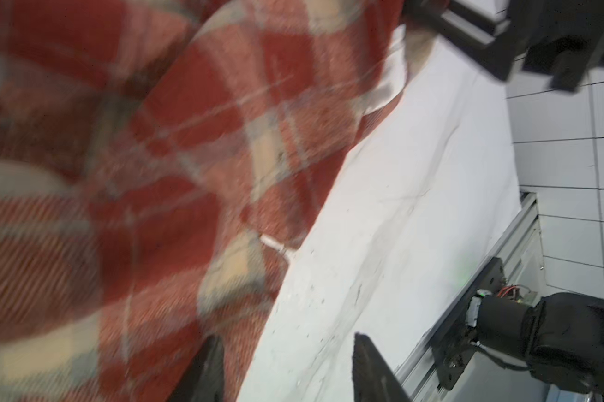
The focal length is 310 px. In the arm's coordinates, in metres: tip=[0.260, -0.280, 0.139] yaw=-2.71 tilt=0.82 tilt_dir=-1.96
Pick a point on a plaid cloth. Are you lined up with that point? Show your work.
Plaid cloth: pixel (101, 69)
Where the gripper would land if it went straight down: (184, 287)
Offset right in the picture ≈ -0.035 m
Offset up in the picture ≈ 0.102 m
Picture right, in the arm's axes = (cos(yaw), sin(yaw)) = (cos(-2.71), sin(-2.71)) = (-0.908, -0.418)
Picture up, in the arm's axes = (-sin(yaw), cos(yaw)) = (0.418, -0.908)
Move = offset right × picture right + offset up × picture up = -0.035 × (-0.908, -0.418) + 0.102 × (0.418, -0.908) = (0.074, -0.078) m
New position = tip + move = (0.260, -0.280) + (0.074, -0.078) = (0.334, -0.358) m
Distance to move = √(0.074² + (-0.078)²) = 0.108 m
Lined up (within 0.02 m)? 0.108 ≥ 0.02, so no
